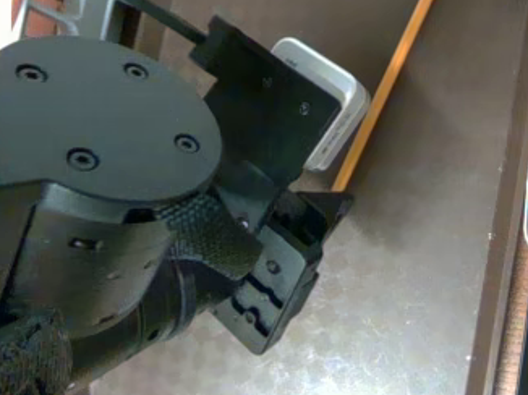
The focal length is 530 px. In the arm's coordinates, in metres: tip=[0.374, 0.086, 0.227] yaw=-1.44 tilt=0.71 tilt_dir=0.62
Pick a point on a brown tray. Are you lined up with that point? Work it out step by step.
Brown tray: at (374, 378)
Where the gripper would land if it went straight down: (472, 291)
Gap right in the picture ≈ -0.059 m
Gap up in the picture ≈ -0.052 m
Picture right, in the arm's axes = (cos(yaw), sin(yaw)) = (cos(-1.44), sin(-1.44)) = (0.130, -0.991)
Picture up, in the arm's axes = (-sin(yaw), cos(yaw)) = (0.991, 0.130)
Move = gap right × picture right + gap up × picture up = -0.059 × (0.130, -0.991) + (-0.052) × (0.991, 0.130) = (-0.059, 0.052) m
New position = tip + move = (0.374, 0.086) + (-0.059, 0.052) = (0.315, 0.138) m
Length of the move = √((-0.059)² + 0.052²) = 0.079 m
Lined up (within 0.02 m)? 0.079 ≥ 0.02, so no
